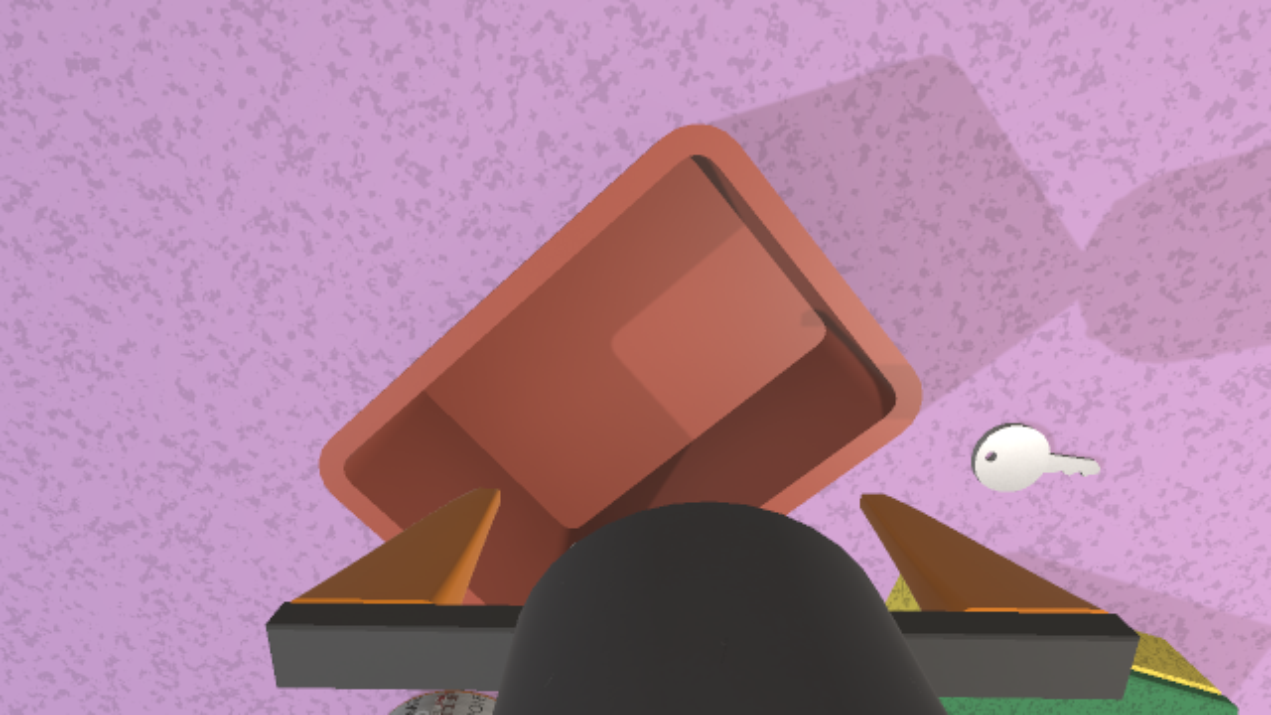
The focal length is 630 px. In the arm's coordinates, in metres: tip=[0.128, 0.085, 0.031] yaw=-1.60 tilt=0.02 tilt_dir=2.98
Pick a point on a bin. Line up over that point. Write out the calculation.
Bin: pixel (634, 374)
Where the gripper would land: (666, 378)
Gap right in the picture ≈ -0.011 m
Gap up in the picture ≈ 0.001 m
Picture right, in the arm's axes = (cos(yaw), sin(yaw)) = (cos(-1.60), sin(-1.60)) = (-0.029, -1.000)
Picture up, in the arm's axes = (-sin(yaw), cos(yaw)) = (1.000, -0.029)
Move = gap right * picture right + gap up * picture up = -0.011 * (-0.029, -1.000) + 0.001 * (1.000, -0.029) = (0.001, 0.011) m
Target = tip + move = (0.128, 0.085) + (0.001, 0.011) = (0.129, 0.096) m
Distance to move = sqrt(0.001^2 + 0.011^2) = 0.011 m
Already lined up (within 0.02 m)? 0.011 < 0.02, so yes
